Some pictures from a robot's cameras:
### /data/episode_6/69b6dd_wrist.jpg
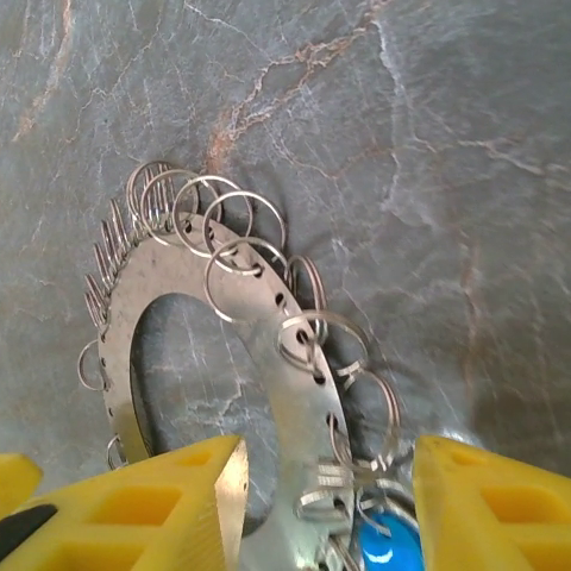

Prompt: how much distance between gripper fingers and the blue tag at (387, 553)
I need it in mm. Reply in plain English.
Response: The distance separating the blue tag at (387, 553) from the fingertips is 44 millimetres.

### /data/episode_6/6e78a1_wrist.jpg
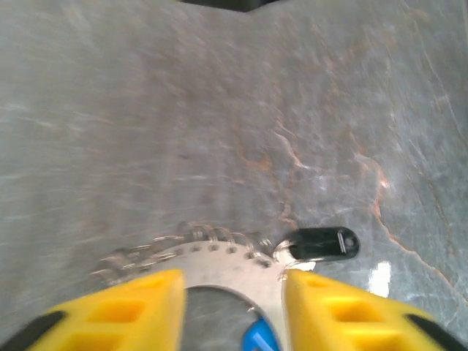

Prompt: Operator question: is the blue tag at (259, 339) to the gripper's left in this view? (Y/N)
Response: N

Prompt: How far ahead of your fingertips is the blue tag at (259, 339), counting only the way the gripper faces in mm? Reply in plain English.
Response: The approach depth from the fingertips to the blue tag at (259, 339) is about 37 millimetres.

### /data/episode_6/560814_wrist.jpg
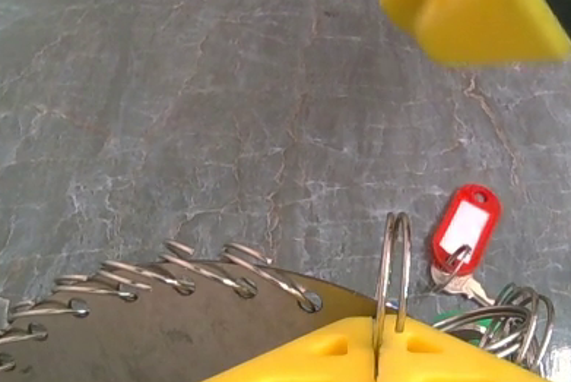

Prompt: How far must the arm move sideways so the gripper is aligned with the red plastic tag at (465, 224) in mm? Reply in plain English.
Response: The side offset from the fingertips to the red plastic tag at (465, 224) works out to 39 millimetres right.

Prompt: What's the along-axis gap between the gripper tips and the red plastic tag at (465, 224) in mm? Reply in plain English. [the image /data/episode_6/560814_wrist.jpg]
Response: Moving straight along its axis, the tool tip reaches the level of the red plastic tag at (465, 224) after 138 millimetres.

